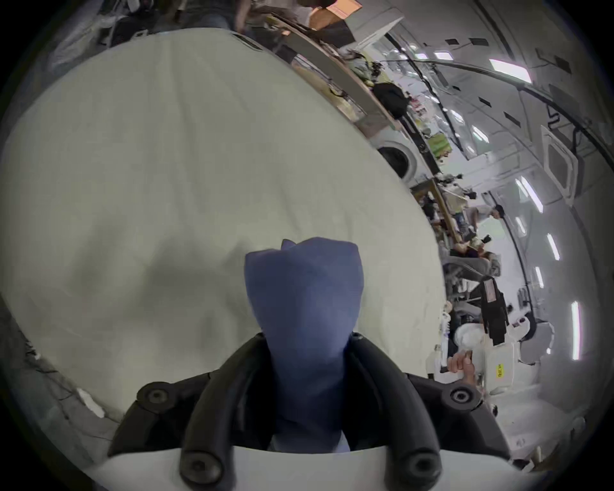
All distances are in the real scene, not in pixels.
### How far would I have to move to get from pixel <170, 280> to pixel <406, 335> in a straight line?
The distance is about 60.7 cm.

### How far would I have to move to get from pixel <419, 149> to pixel <398, 215> in a straight line?
The distance is about 81.0 cm.

### How far would I have to move to get from pixel <399, 324> to pixel <426, 168> in a straight line?
The distance is about 128.3 cm.

### Which is at a greater distance from the camera, pixel <170, 280> or pixel <399, 324>?
Pixel <399, 324> is the more distant one.

### Can you tell if pixel <419, 149> is more than 80 cm away from the camera? True or false?
true

### Which is closer: pixel <426, 168>, pixel <398, 215>?
pixel <398, 215>

### camera to pixel <406, 335> distance pls
Looks like 47.4 cm.

### From the camera, how far is pixel <375, 184>?
Depth: 62.7 cm.

